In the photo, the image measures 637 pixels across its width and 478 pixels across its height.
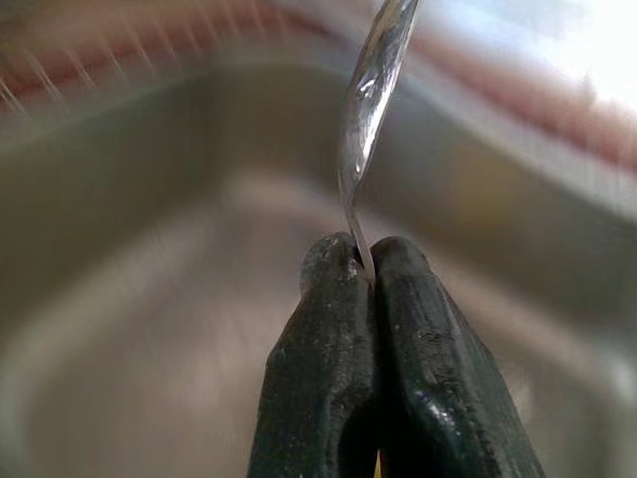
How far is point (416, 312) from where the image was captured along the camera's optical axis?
65mm

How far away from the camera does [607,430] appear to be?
296 millimetres

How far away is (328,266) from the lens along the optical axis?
0.077 meters

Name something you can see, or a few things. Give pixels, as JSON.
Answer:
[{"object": "metal spoon", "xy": [373, 77]}]

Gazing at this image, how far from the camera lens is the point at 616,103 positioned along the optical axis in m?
0.309

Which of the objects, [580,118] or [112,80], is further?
[580,118]

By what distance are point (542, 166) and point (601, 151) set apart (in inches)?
2.28

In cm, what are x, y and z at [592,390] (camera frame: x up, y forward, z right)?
(-11.1, 31.2, 19.9)

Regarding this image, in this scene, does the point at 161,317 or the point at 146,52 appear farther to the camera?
the point at 161,317

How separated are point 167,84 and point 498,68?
24.8 centimetres

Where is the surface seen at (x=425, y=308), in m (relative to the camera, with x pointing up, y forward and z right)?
(-0.011, 0.066, 0.016)

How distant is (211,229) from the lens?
364 millimetres

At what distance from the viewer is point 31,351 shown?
279 millimetres

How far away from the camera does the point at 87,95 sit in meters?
0.234

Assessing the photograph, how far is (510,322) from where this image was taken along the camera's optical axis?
1.129 feet

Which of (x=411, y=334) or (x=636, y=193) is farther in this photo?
(x=636, y=193)

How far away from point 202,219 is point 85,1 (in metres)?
0.172

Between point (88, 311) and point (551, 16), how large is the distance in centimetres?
38.6
